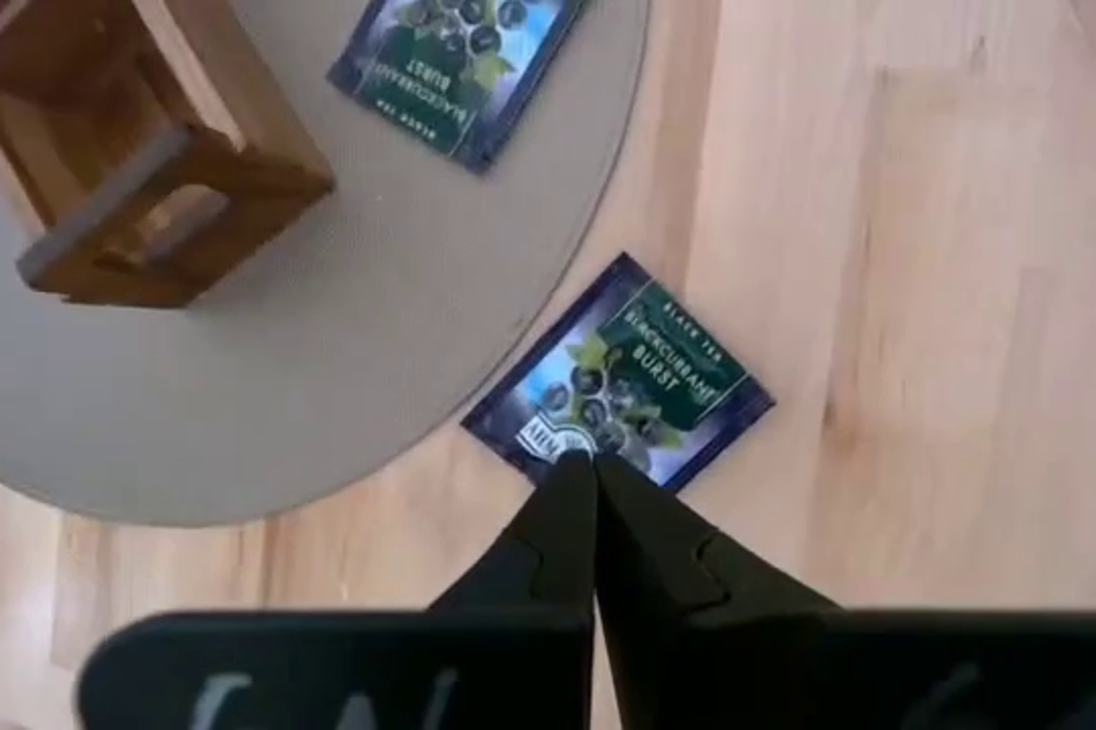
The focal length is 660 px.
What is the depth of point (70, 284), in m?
0.19
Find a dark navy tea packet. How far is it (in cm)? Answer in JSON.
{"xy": [443, 61], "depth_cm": 21.3}
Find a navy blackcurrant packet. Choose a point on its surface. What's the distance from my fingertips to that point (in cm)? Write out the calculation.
Where the fingertips would meet: pixel (594, 485), depth: about 11.0 cm
Navy blackcurrant packet: pixel (624, 386), depth: about 21.0 cm
Forward = object depth - fingertip depth = 21.0 - 11.0 = 10.0 cm
Right of the fingertips: about 1.9 cm
Down from the fingertips: about -1.4 cm
Total distance = sqrt(forward^2 + right^2 + down^2) = sqrt(10.0^2 + 1.9^2 + (-1.4)^2) = 10.3 cm
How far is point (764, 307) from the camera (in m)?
0.20
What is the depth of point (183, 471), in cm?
24.6
